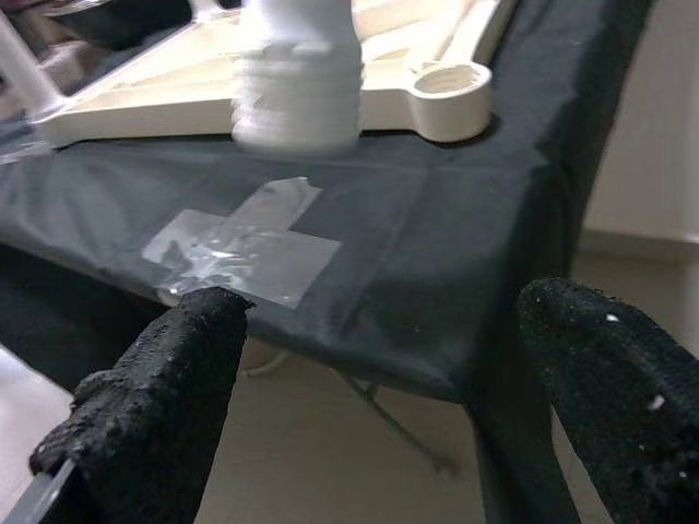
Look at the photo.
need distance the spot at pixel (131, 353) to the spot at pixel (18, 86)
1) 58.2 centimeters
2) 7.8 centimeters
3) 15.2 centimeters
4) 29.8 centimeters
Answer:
1
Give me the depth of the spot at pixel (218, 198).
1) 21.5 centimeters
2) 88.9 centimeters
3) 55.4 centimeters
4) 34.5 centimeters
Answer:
4
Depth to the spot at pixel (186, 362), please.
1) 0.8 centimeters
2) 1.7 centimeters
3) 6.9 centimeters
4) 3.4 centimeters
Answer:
3
